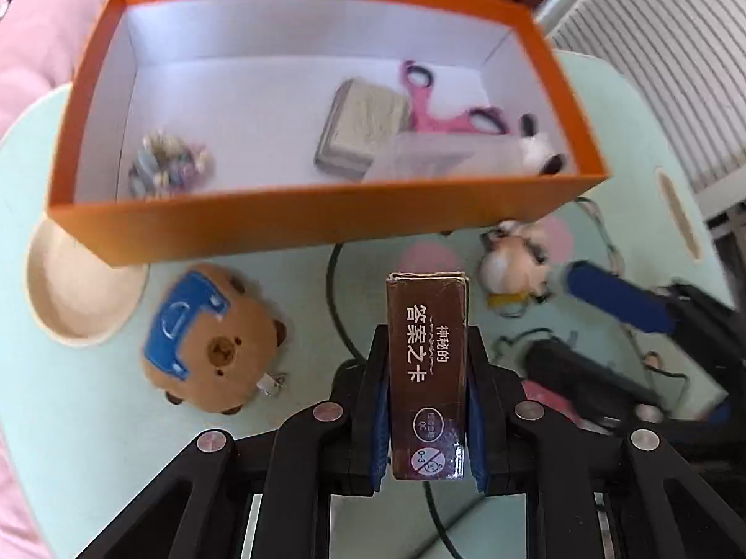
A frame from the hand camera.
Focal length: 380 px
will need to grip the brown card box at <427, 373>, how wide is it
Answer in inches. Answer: 0.7 in
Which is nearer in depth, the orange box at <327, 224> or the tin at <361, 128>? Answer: the orange box
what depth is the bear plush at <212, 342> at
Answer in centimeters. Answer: 11.9 cm
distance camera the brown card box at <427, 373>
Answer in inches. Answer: 3.3 in
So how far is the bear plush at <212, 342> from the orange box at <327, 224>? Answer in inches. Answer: 2.5 in
